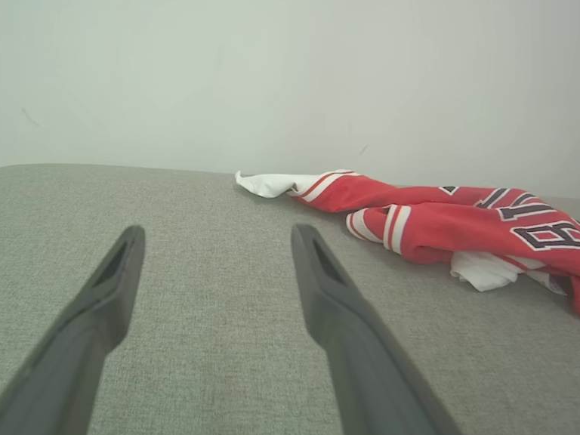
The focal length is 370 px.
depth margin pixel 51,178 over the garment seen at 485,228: 88 millimetres
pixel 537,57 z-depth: 677 millimetres
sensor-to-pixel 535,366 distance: 270 millimetres
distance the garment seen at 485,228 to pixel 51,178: 441 millimetres
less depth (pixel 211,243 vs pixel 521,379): pixel 521,379
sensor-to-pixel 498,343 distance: 280 millimetres
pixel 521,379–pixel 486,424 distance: 50 millimetres
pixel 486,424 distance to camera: 227 millimetres
